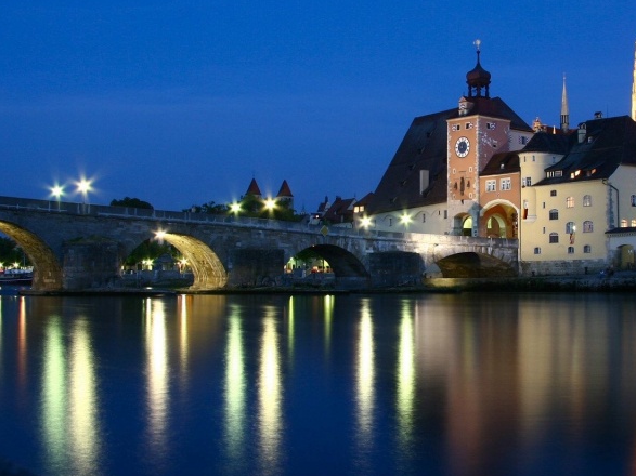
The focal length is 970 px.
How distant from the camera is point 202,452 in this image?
10.4 m

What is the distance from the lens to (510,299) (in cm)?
5656

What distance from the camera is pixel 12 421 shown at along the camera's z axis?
40.3ft

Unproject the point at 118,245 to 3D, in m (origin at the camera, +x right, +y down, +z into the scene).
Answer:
(-11.21, 0.39, 54.93)

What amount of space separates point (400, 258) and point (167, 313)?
29958 mm

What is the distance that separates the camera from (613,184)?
69.1m

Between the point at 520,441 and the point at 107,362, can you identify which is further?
the point at 107,362

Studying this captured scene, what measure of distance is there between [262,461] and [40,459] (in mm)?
2238

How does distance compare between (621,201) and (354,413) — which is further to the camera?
(621,201)

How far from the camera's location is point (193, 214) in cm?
5978

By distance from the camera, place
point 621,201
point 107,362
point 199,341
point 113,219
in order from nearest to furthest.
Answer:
point 107,362, point 199,341, point 113,219, point 621,201

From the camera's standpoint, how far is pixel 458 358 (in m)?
20.8

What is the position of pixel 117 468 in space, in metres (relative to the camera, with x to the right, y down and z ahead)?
(-1.94, 2.24, 9.53)

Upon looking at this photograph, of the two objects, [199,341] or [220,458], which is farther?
[199,341]

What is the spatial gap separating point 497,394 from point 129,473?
7273 mm

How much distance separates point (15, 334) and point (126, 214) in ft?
95.2

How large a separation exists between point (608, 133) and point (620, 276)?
15.6 metres

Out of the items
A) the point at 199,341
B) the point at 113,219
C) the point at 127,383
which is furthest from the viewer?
the point at 113,219

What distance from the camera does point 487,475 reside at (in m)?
9.33

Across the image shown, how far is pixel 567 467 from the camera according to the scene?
9.65 metres

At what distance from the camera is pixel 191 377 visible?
1718 cm

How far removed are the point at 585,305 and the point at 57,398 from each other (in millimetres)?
36707

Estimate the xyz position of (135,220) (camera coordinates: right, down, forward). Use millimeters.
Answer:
(-10500, -1040, 56303)
